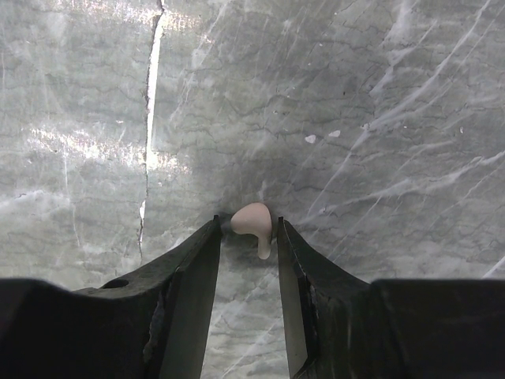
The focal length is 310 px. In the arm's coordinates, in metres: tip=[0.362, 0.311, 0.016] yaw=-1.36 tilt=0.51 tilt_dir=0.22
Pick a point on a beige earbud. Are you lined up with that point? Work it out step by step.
Beige earbud: pixel (251, 220)
Where the gripper would land: (247, 226)
Offset right in the picture ≈ 0.002 m
Offset up in the picture ≈ 0.006 m
Picture right, in the arm's axes = (cos(yaw), sin(yaw)) = (cos(-1.36), sin(-1.36)) = (0.209, -0.978)
Picture up, in the arm's axes = (-sin(yaw), cos(yaw)) = (0.978, 0.209)
Move = offset right × picture right + offset up × picture up = 0.002 × (0.209, -0.978) + 0.006 × (0.978, 0.209) = (0.006, -0.001) m
Target = tip + move = (0.362, 0.311) + (0.006, -0.001) = (0.368, 0.310) m
Length of the move = √(0.006² + (-0.001)²) = 0.006 m
Lined up (within 0.02 m)? 0.006 < 0.02, so yes
